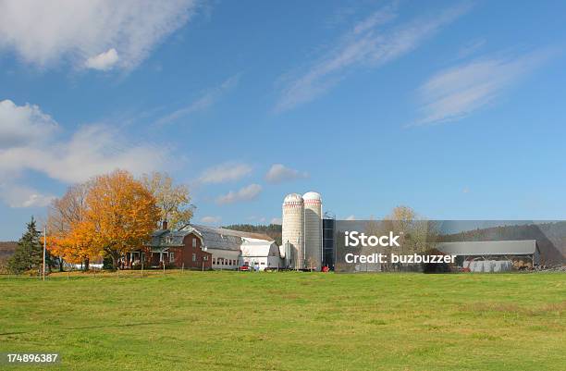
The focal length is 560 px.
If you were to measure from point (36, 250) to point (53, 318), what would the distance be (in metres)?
54.9

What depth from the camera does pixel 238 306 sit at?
28406 mm

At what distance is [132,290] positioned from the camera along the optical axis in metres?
38.4

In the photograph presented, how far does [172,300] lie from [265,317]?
929cm

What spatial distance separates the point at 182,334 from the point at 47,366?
6.88 meters

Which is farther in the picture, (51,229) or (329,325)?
(51,229)

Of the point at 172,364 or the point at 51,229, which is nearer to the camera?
the point at 172,364

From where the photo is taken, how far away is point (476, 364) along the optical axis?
1375cm

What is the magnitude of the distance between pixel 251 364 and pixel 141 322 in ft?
32.9

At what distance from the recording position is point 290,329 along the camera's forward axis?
20.1 meters

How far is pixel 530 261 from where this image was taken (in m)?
56.3

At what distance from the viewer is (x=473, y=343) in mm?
17219

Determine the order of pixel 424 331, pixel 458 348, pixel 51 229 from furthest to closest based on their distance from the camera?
pixel 51 229, pixel 424 331, pixel 458 348

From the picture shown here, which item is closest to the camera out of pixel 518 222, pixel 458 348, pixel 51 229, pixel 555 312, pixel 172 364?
pixel 172 364

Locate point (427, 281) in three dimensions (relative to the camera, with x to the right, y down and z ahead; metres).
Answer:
(11.19, 7.44, 43.59)

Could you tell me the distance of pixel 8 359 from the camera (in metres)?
12.4

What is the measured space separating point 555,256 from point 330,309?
39287 millimetres

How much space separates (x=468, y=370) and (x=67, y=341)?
10562mm

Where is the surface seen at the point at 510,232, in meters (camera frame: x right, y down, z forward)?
(23.08, 4.79, 57.31)

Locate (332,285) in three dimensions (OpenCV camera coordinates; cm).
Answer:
(359, 726, 4097)

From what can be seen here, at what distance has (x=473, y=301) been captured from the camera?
3000 centimetres

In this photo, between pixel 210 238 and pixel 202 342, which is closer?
pixel 202 342

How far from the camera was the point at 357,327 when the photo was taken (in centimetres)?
2092
